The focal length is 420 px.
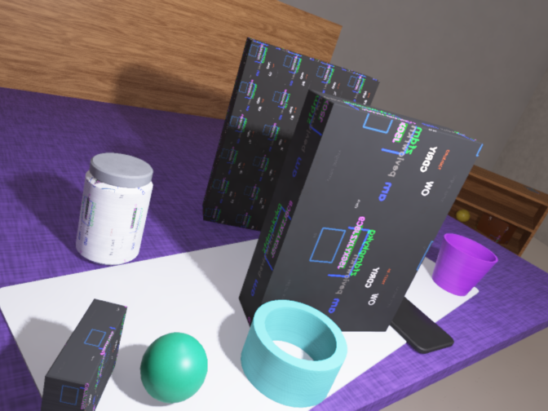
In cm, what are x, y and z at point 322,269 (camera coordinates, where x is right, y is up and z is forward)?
(5.3, -7.1, 46.0)

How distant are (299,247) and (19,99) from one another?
2.745 feet

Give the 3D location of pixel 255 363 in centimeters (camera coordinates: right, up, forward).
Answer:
(-1.7, -15.0, 39.5)

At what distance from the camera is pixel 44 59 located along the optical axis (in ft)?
3.292

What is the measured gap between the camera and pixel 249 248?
641 mm

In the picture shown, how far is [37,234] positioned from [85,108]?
0.617m

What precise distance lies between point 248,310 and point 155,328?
0.108 meters

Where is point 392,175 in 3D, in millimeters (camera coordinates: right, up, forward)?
(122, 30, 431)

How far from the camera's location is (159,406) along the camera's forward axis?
34.8 centimetres

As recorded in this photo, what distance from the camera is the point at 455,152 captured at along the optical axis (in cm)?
44.4

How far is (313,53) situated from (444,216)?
1.111m

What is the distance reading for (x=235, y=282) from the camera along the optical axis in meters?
0.546

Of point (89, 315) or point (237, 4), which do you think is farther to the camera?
point (237, 4)

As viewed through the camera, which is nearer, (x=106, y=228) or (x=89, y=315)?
(x=89, y=315)

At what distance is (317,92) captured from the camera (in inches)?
16.21

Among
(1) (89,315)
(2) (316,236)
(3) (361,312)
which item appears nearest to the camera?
(1) (89,315)

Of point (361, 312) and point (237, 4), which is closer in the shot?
point (361, 312)

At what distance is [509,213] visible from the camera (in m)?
2.113

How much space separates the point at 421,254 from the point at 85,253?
0.397 meters

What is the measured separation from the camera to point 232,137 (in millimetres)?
624

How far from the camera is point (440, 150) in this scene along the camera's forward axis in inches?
17.18

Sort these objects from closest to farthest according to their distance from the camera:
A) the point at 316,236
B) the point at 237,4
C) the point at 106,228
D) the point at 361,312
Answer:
the point at 316,236 < the point at 106,228 < the point at 361,312 < the point at 237,4

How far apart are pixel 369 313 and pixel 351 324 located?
0.084 ft
